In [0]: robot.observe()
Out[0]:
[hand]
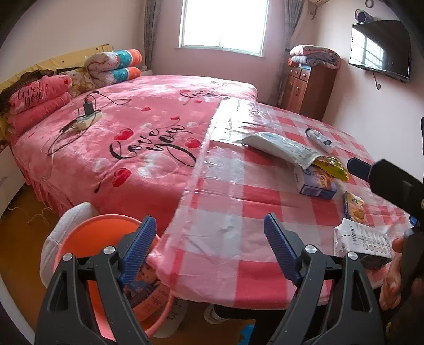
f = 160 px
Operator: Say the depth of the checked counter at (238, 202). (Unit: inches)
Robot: Around 8.2 inches
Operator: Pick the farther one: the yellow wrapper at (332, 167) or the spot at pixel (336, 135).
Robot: The spot at pixel (336, 135)
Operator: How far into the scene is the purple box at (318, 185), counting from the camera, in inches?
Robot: Around 8.4 inches
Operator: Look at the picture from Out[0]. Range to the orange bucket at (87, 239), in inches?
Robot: Around 8.6 inches
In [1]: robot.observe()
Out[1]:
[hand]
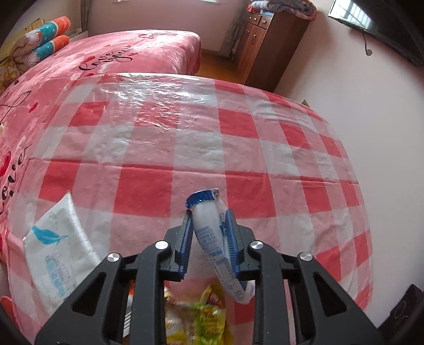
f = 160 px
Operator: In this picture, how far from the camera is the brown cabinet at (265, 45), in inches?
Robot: Around 38.2 inches
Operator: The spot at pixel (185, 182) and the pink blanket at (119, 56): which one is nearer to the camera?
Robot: The spot at pixel (185, 182)
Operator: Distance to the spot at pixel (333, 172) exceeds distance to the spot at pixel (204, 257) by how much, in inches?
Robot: Around 4.1 inches
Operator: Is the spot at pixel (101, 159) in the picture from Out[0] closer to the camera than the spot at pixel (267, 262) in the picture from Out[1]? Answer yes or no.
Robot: No
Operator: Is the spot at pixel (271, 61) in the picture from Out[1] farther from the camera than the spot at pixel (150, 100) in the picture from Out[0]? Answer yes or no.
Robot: Yes
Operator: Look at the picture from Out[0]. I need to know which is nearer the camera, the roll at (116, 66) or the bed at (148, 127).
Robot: The bed
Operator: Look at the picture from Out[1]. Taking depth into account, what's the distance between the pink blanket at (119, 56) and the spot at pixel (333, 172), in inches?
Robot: Around 34.2 inches
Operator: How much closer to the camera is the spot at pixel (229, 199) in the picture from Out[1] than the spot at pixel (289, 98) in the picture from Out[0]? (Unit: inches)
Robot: 65.8 inches
